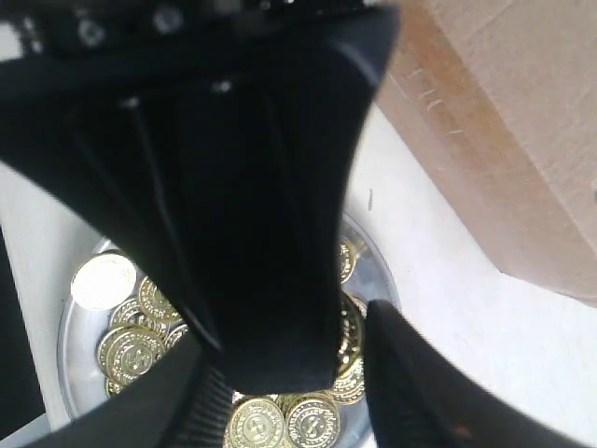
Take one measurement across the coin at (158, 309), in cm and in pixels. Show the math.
Actual size ≈ 2.7 cm
Endpoints: (140, 287), (169, 322)
Apparent size = √((169 - 140)² + (322 - 287)²) = 45 px
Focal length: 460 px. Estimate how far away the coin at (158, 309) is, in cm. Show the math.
Depth = focal length × actual size / apparent size = 460 × 2.7 / 45 = 27.6 cm
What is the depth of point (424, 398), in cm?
7.4
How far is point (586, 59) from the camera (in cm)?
20.2
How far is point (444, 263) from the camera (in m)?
0.306
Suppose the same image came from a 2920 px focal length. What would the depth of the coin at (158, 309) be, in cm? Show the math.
Depth = focal length × actual size / apparent size = 2920 × 2.7 / 45 = 175.2 cm
